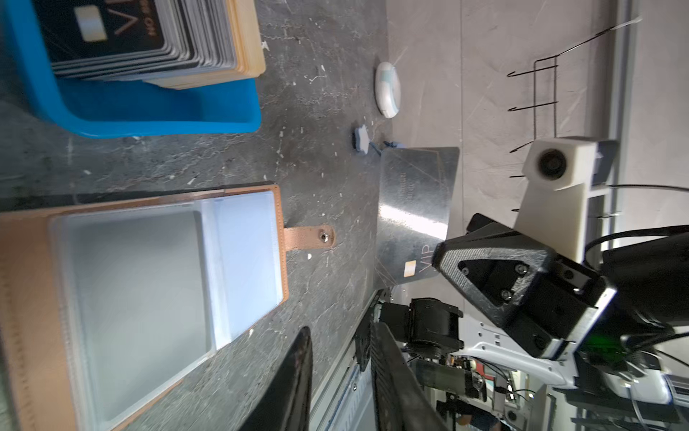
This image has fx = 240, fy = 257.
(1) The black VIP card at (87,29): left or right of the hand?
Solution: Left
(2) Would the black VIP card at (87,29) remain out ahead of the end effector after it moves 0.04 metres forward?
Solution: Yes
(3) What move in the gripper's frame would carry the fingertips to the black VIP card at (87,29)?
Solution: 0.098 metres to the left, 0.102 metres up, 0.051 metres forward
